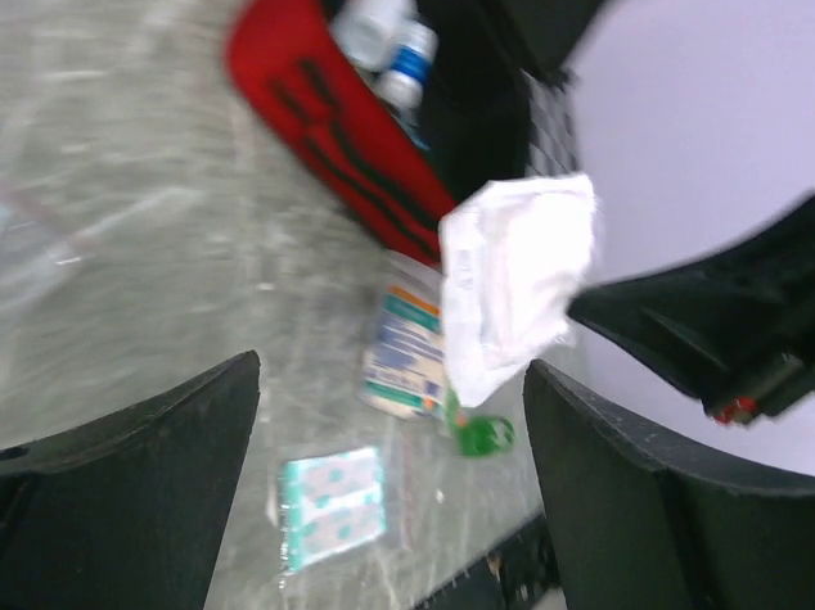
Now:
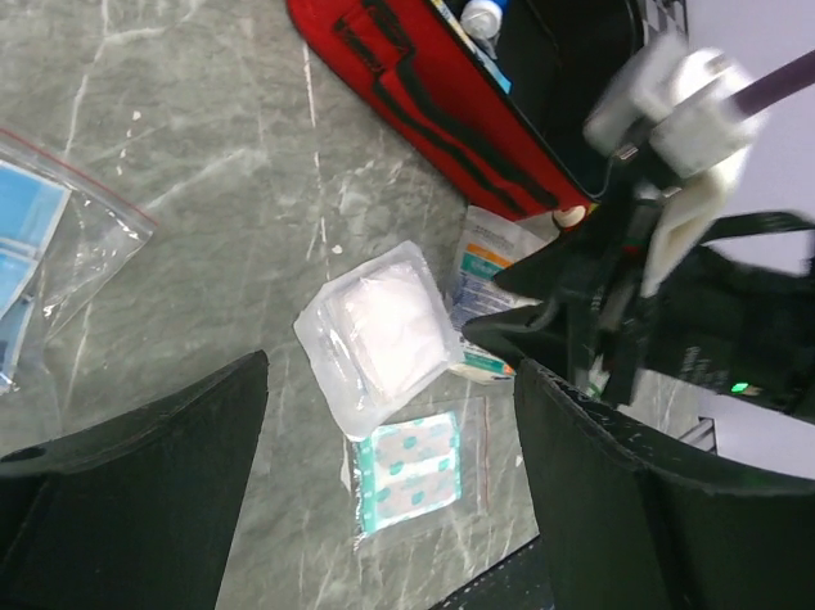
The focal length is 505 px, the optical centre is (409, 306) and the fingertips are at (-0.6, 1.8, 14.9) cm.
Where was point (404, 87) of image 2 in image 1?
[331, 141]
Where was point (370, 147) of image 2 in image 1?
[297, 193]
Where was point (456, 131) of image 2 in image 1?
[379, 182]
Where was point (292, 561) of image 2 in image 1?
[216, 603]
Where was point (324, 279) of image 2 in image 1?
[253, 314]
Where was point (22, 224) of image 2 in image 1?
out of view
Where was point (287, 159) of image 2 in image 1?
[219, 200]
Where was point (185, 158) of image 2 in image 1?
[121, 192]
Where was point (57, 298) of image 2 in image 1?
out of view
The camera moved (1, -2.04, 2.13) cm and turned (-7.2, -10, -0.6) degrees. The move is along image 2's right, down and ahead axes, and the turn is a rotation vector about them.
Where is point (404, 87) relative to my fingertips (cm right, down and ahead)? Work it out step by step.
Match in image 1: (331, 141)
Lens distortion: small
With the camera's turn undone = (331, 141) rotated by (7.2, 10, 0.6) degrees = (420, 69)
Disparity in y = 69 - 87 = -18 px
Pixels from centre = 69 - 306 = -237 px
Depth = (focal length × move down - pixels from centre × move ahead) / disparity = (505 × (-2.04) - (-237) × 2.13) / (-18) = (-1030.2 - (-504.81)) / (-18) = -525.39 / (-18) = 29.2 cm
Right of the camera = (x - centre x) × depth / focal length = (404 - 409) × 29.2 / 505 = -0.3 cm
Down from the camera = (y - centre y) × depth / focal length = (87 - 306) × 29.2 / 505 = -12.7 cm
Offset = (right, down, depth) - fingertips = (-0.3, -12.7, 29.2) - (-0.6, 1.8, 14.9) = (0.3, -14.5, 14.3) cm
Would closing now pinch that exact spot? no
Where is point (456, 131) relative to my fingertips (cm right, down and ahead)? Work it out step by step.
Match in image 1: (379, 182)
Lens distortion: small
With the camera's turn undone = (379, 182) rotated by (7.2, 10, 0.6) degrees = (470, 111)
Disparity in y = 111 - 131 = -20 px
Pixels from centre = 111 - 306 = -195 px
Depth = (focal length × move down - pixels from centre × move ahead) / disparity = (505 × (-2.04) - (-195) × 2.13) / (-20) = (-1030.2 - (-415.35)) / (-20) = -614.85 / (-20) = 30.7 cm
Right of the camera = (x - centre x) × depth / focal length = (456 - 409) × 30.7 / 505 = 2.9 cm
Down from the camera = (y - centre y) × depth / focal length = (131 - 306) × 30.7 / 505 = -10.6 cm
Offset = (right, down, depth) - fingertips = (2.9, -10.6, 30.7) - (-0.6, 1.8, 14.9) = (3.5, -12.4, 15.8) cm
Would closing now pinch that exact spot? no
